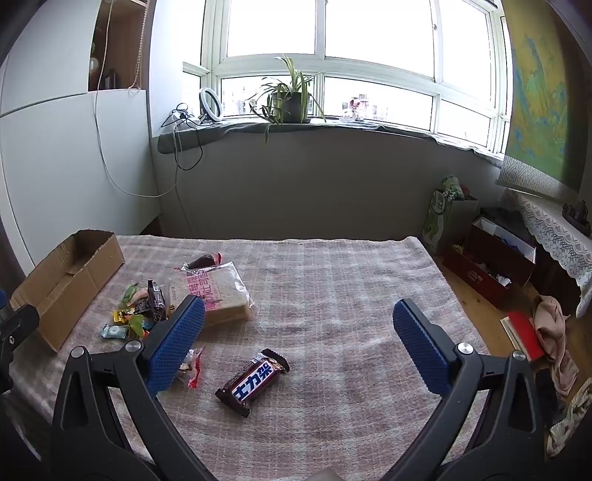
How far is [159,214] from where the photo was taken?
0.835 m

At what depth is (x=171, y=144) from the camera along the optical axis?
70.6 cm

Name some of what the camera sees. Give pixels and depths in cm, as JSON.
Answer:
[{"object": "cloth", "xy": [333, 281], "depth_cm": 34.5}]

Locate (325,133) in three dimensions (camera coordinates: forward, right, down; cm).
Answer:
(70.6, 9.3, -33.8)

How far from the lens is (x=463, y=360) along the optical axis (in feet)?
0.176

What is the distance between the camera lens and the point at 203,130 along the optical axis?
69.3 cm

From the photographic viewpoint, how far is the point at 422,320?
80mm

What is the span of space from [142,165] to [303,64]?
3.714 ft

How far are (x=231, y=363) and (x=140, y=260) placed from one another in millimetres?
290

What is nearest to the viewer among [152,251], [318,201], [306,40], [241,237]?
[152,251]

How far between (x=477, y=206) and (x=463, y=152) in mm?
238

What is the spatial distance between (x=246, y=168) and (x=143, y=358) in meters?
0.760

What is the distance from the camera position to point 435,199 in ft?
2.549

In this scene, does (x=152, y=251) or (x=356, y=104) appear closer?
(x=152, y=251)

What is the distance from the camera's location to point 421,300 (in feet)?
0.979

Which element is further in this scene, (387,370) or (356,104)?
(356,104)

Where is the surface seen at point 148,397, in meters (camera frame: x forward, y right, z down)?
(0.040, -0.041, 0.045)

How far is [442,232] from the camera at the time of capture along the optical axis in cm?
75.6
